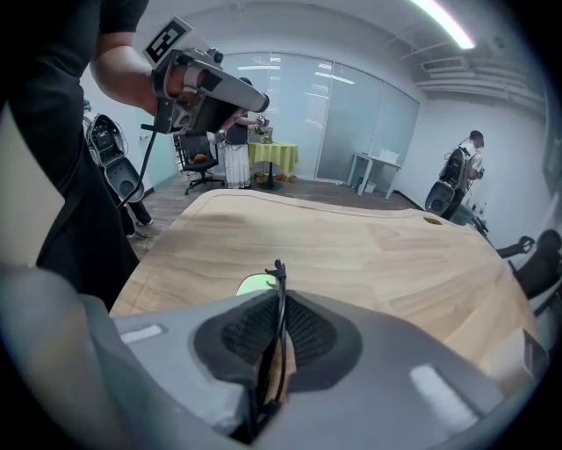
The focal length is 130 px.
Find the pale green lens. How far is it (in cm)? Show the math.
Position in the image: (254, 284)
Opposite edges: (240, 286), (277, 280)
Size in the image = √((277 - 240)² + (286 - 280)²) = 37 px
True size ≈ 4.0 cm
Distance from the camera = focal length × true size / size in the image = 130 × 4.0 / 37 = 14.1 cm
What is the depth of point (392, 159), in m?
2.013
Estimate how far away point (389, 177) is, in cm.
259.4
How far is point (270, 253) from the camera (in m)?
0.168
